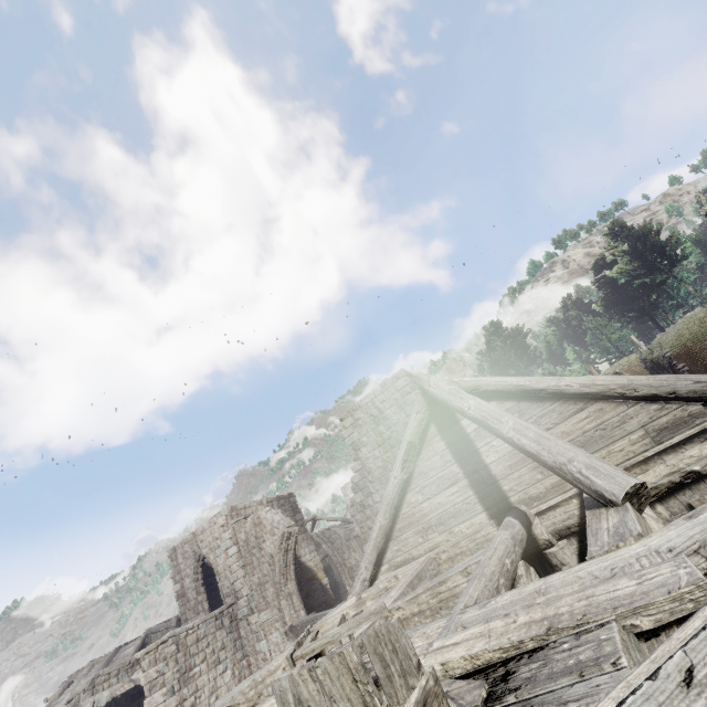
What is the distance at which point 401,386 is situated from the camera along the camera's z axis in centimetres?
1675

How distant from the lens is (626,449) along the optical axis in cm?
627

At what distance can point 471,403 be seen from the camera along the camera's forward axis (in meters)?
6.37

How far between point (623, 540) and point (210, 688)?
2022cm

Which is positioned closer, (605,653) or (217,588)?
(605,653)

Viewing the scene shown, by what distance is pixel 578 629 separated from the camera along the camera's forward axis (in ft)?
6.29

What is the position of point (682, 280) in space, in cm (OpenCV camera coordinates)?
(3353, -749, 3606)

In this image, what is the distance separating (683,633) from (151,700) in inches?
793

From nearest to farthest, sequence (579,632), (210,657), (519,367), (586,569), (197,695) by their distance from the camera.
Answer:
(579,632) < (586,569) < (197,695) < (210,657) < (519,367)

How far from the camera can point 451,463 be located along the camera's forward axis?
7879mm

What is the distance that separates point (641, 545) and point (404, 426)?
1378 cm

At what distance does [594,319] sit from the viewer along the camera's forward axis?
2005 inches

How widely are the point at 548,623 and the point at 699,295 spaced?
47749 millimetres

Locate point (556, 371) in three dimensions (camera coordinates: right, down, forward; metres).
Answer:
(19.34, 1.74, 33.72)

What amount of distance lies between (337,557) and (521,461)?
497 inches

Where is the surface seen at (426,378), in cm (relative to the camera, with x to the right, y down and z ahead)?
(166, 56, 800)

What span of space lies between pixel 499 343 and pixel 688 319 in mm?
36099

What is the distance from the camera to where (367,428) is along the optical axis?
17.3m

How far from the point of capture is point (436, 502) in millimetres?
7934

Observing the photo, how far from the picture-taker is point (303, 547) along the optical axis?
75.1ft

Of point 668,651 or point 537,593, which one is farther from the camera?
point 537,593

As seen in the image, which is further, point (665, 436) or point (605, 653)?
point (665, 436)

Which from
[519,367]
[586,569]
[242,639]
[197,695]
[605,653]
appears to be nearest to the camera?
[605,653]
